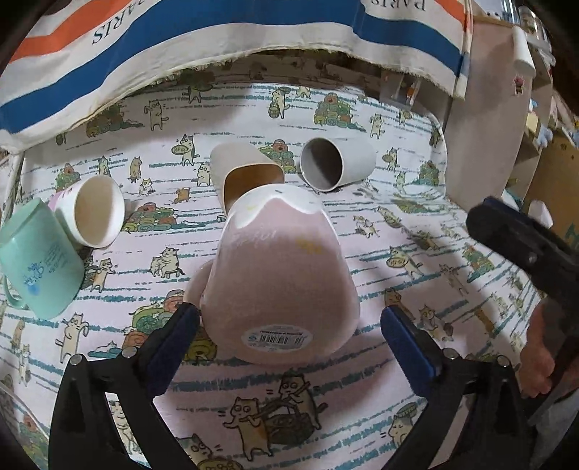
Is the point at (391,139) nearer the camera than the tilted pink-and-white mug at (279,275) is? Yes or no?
no

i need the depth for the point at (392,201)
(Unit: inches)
13.4 inches

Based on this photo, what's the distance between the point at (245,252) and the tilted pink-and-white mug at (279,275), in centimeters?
1.9 centimeters

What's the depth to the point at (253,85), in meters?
0.273 meters

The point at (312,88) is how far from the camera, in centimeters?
29.9 centimeters

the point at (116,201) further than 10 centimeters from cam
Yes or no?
yes

